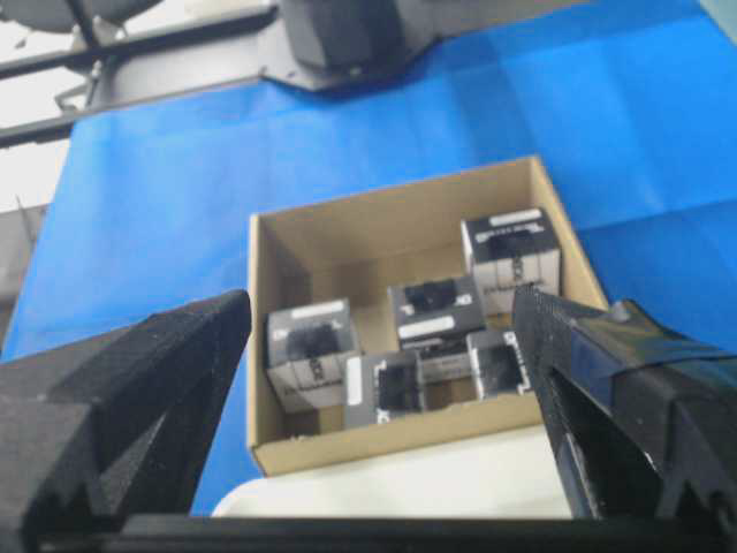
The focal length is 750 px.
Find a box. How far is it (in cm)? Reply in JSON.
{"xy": [435, 313], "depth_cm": 48.0}
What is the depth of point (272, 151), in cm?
73.2
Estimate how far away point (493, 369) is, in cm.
44.2
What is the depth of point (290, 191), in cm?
68.3
